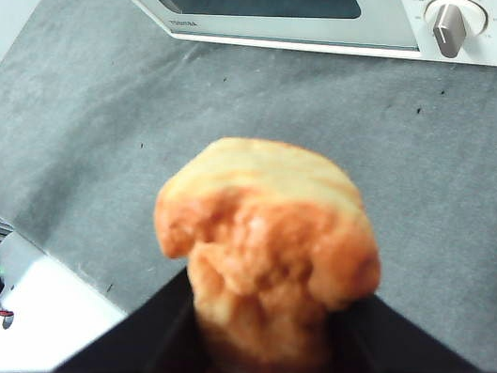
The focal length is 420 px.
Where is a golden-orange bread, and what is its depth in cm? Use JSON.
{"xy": [267, 218], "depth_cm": 7.9}
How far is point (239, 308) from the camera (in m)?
0.080
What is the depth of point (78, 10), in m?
0.716
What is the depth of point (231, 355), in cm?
8.1
